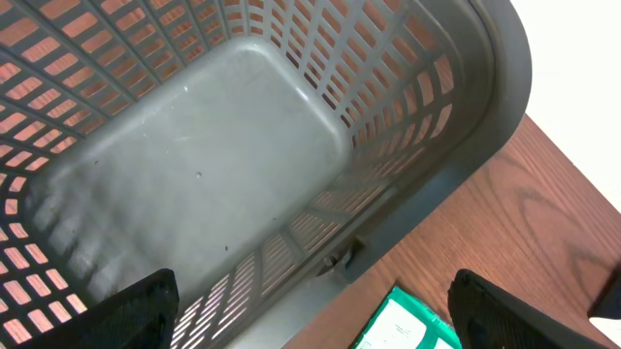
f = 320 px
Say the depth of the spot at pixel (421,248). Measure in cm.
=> Approximately 44 centimeters.
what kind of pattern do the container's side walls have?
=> The sides have a grid of rounded slots cut through them.
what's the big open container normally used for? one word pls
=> Storage
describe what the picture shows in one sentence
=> An empty grey plastic basket sits on a reddish-brown wooden surface, with a green and white item beside it and dark gripper fingers at the bottom edge.
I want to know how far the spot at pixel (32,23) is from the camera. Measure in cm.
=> Approximately 24 centimeters.
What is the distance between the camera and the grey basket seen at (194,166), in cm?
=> Approximately 40 centimeters.
